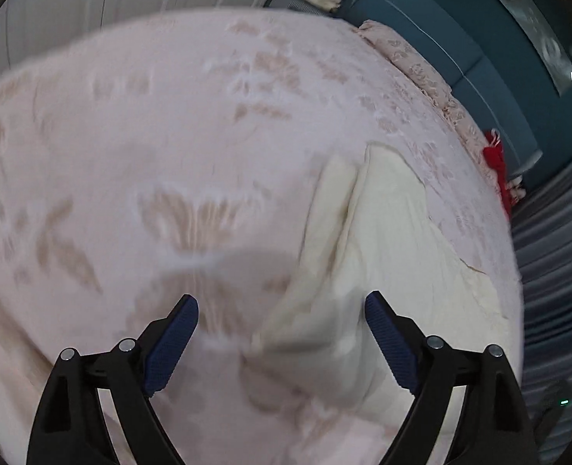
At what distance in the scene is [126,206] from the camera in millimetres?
136

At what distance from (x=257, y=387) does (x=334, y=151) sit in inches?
10.68

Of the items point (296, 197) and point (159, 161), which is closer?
point (159, 161)

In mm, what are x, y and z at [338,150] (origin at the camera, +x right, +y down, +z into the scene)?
(70, -107, 296)

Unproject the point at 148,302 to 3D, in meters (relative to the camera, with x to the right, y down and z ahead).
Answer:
(-0.083, 0.043, 0.124)

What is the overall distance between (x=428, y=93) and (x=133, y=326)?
1.546 m

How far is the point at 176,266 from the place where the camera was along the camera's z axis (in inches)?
5.57

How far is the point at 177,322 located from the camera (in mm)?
91

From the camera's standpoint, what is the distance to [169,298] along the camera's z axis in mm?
132

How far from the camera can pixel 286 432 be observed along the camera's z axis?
0.130m

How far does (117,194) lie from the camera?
0.135 m

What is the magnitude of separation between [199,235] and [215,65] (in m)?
0.237

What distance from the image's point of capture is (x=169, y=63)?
0.208 metres

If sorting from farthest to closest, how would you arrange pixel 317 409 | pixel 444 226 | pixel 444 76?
pixel 444 76 → pixel 444 226 → pixel 317 409

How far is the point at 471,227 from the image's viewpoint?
511 mm

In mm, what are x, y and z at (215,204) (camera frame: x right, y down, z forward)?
(-54, -22, 175)

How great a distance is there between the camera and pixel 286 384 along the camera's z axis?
0.481ft

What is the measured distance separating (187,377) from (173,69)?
0.300 metres

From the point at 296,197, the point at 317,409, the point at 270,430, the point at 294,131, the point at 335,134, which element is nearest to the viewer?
the point at 270,430

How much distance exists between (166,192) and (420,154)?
1.790 feet

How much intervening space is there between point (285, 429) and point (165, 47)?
42.9cm

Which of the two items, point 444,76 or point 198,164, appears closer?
point 198,164

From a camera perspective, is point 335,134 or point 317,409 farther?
point 335,134
